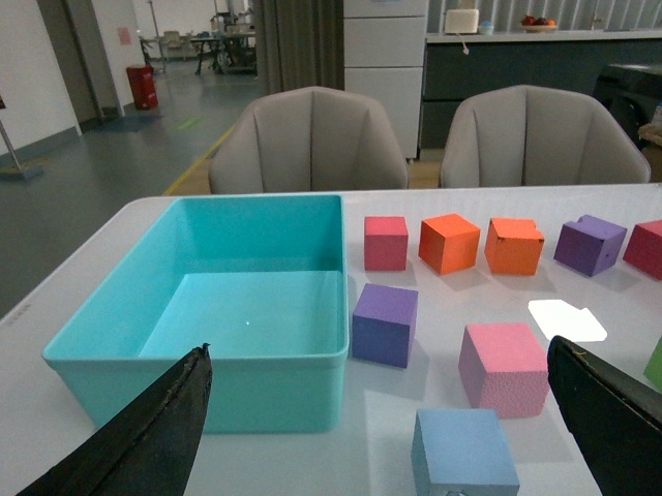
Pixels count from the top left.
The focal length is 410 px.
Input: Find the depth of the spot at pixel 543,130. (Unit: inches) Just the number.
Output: 40.9
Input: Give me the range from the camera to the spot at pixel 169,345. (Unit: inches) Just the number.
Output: 18.6
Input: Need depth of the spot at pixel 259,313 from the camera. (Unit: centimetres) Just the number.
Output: 51.8
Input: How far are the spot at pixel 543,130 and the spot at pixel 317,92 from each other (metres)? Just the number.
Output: 0.584
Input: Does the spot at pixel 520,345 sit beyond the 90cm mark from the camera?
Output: No.
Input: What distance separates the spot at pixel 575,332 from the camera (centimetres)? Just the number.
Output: 47.6
